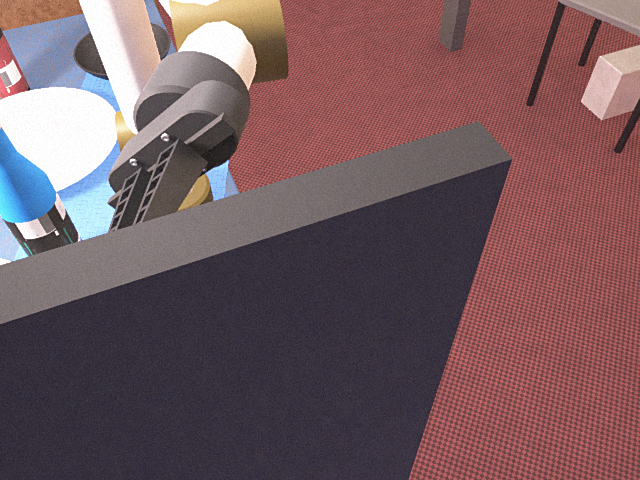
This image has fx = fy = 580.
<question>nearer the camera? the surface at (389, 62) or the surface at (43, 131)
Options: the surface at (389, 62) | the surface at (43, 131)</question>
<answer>the surface at (43, 131)</answer>
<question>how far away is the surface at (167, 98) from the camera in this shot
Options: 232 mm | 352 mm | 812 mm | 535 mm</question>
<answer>352 mm</answer>
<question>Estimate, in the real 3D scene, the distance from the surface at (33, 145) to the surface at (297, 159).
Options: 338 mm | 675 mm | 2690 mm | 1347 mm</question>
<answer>1347 mm</answer>
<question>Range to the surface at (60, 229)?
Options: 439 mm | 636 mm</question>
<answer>636 mm</answer>
